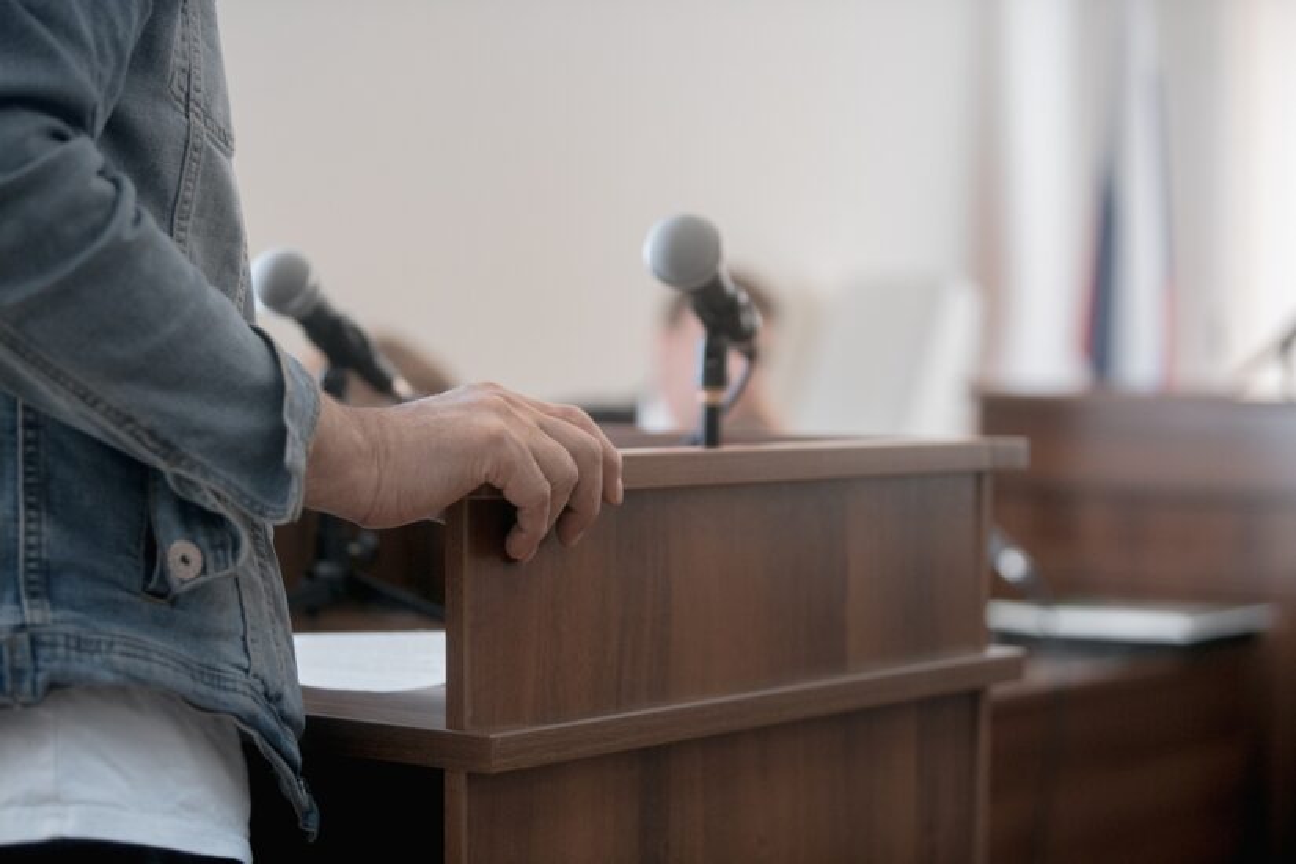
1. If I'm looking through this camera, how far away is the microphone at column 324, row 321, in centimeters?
214.2 centimeters
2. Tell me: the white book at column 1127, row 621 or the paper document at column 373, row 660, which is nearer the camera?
the paper document
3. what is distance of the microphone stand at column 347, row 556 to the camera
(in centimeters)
209.0 centimeters
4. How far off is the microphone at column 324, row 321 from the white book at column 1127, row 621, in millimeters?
1581 millimeters
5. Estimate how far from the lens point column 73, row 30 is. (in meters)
1.506 meters
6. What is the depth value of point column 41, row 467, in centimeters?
154.3 centimeters
